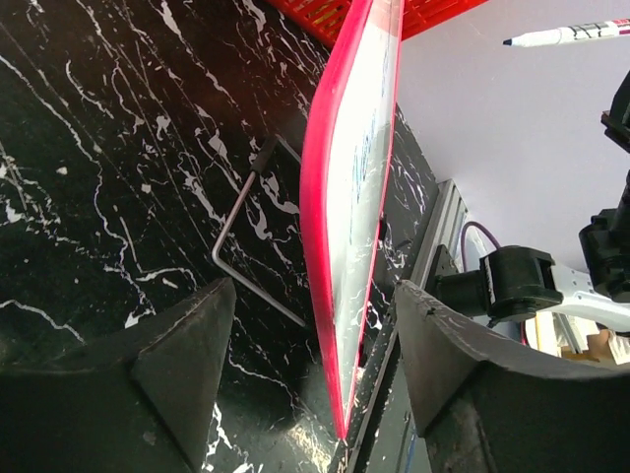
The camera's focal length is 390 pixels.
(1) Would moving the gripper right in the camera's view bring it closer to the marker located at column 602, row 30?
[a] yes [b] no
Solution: a
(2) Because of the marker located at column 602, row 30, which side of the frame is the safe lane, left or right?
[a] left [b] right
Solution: a
